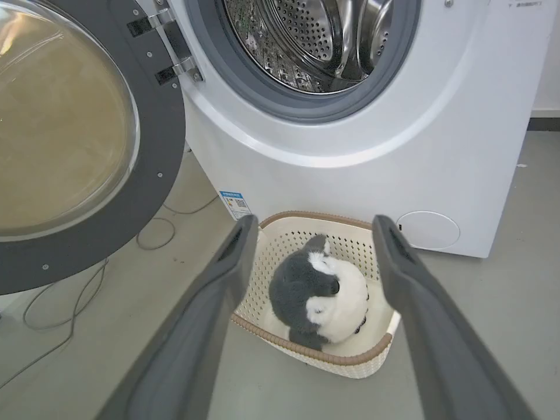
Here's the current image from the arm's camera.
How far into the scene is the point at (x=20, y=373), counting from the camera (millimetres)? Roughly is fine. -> I'd say 721 mm.
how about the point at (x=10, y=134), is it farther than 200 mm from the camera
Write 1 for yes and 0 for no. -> 1
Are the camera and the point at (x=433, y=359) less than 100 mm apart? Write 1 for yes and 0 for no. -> 1
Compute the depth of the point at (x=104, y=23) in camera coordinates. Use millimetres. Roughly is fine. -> 402 mm.
